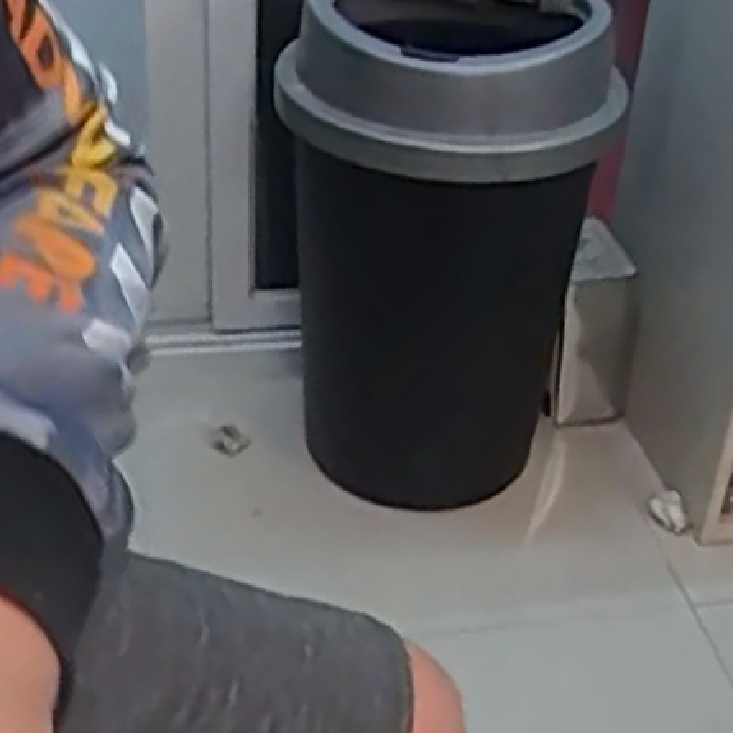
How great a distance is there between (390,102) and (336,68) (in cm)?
7.0

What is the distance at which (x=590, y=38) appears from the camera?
1.251m

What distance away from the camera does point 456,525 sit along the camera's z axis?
1540 mm

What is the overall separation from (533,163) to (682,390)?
1.431 ft

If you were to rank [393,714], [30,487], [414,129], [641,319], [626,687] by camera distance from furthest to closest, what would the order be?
1. [641,319]
2. [626,687]
3. [414,129]
4. [393,714]
5. [30,487]

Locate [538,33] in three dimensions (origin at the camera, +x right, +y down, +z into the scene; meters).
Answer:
(0.179, -0.347, 1.283)

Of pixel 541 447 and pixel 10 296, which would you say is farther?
pixel 541 447

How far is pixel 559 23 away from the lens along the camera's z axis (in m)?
1.278

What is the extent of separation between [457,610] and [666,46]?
69.5 centimetres

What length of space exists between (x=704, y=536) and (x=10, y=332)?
4.355 feet

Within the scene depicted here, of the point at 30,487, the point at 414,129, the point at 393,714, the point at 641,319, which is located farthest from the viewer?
the point at 641,319

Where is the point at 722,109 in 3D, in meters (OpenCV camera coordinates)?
(0.370, -0.267, 1.281)

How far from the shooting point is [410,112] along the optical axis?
1203 mm

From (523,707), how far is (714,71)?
2.365 ft

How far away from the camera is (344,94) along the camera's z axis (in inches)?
48.60

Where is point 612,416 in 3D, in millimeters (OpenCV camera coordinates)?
(322, 66, 1635)

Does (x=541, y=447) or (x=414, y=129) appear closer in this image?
(x=414, y=129)

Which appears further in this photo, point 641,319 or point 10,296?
point 641,319

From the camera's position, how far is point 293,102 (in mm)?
1277

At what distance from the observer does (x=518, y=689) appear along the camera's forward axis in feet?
4.622

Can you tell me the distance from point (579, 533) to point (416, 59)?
656 millimetres

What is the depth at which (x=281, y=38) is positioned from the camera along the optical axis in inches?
55.87

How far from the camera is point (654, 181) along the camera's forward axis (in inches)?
56.47
